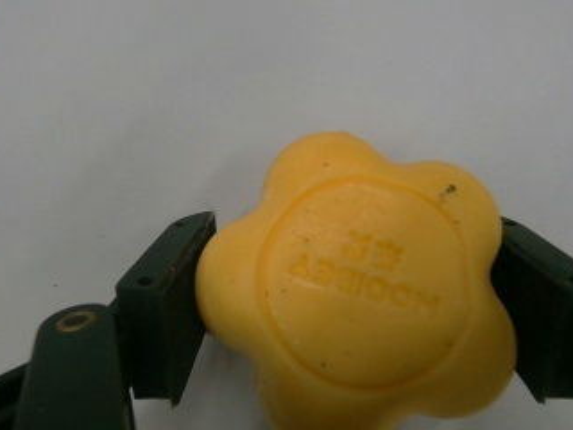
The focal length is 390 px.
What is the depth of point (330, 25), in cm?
12.7
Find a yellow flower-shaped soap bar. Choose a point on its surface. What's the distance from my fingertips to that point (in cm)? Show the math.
Where the fingertips would meet: at (332, 241), depth ≈ 11.4 cm
Yellow flower-shaped soap bar: at (344, 291), depth ≈ 6.4 cm
Ahead = object depth - fingertip depth = 6.4 - 11.4 = -5.0 cm
Right of the fingertips ≈ -0.2 cm
Down from the fingertips ≈ 0.5 cm
Total distance = sqrt(ahead^2 + right^2 + down^2) = sqrt((-5.0)^2 + (-0.2)^2 + 0.5^2) = 5.0 cm
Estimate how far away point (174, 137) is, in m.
0.118
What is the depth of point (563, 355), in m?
0.068
